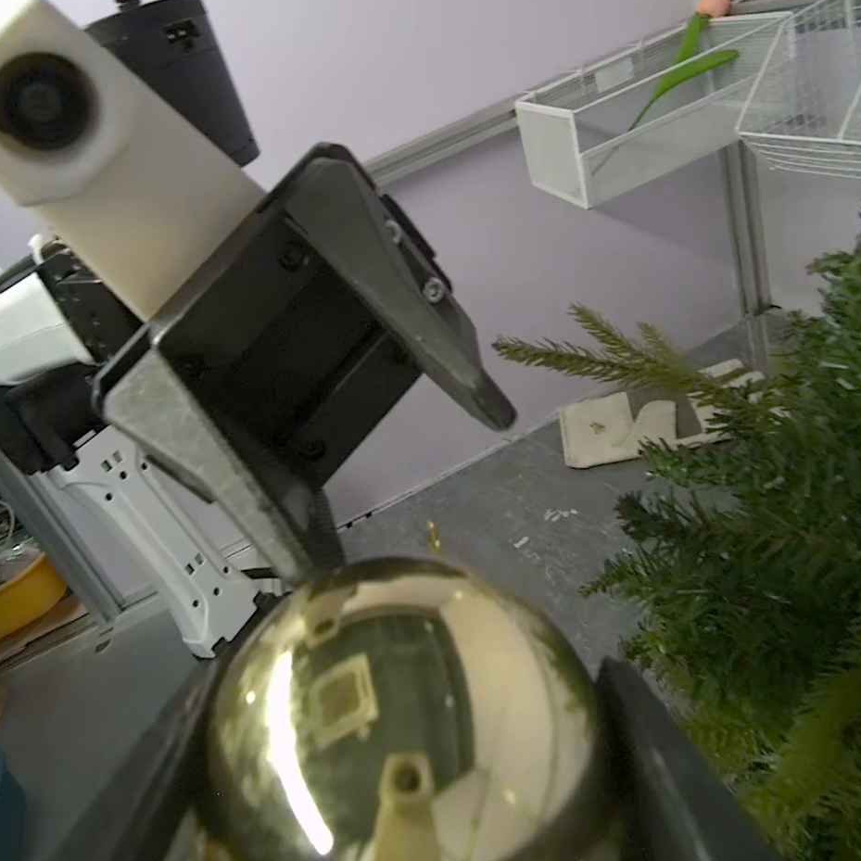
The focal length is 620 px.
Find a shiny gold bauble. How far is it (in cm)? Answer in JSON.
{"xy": [406, 753], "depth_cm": 6.7}
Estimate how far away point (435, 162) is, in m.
0.77
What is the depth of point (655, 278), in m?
0.89
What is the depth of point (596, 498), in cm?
71.4
